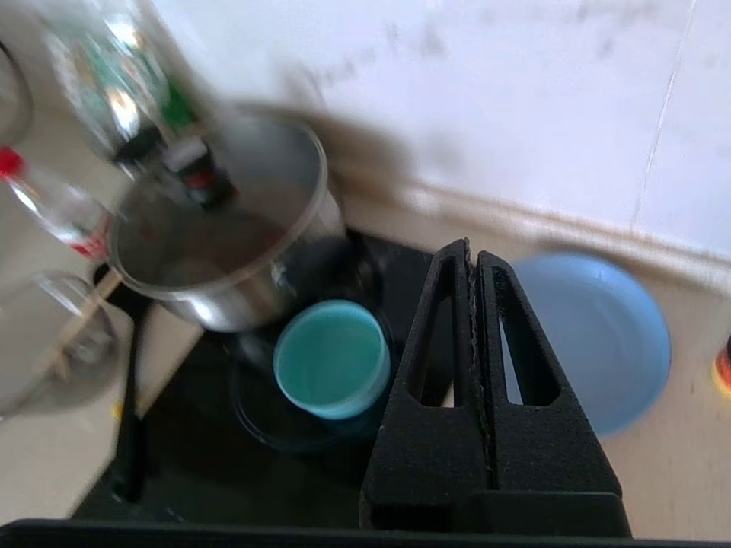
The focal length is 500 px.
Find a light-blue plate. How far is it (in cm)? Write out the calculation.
Position in the image: (594, 342)
Endpoints: (568, 254), (646, 410)
Apparent size = sqrt((646 - 568)^2 + (410 - 254)^2) = 174 px
Real size ≈ 17.4 cm
Depth = focal length * real size / apparent size = 500 * 17.4 / 174 = 50.0 cm
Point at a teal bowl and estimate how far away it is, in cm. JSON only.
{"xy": [332, 358], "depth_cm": 53.7}
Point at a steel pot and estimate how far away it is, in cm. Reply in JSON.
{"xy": [228, 228], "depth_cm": 53.8}
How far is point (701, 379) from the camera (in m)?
0.469
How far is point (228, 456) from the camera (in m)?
0.517
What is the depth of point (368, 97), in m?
0.508
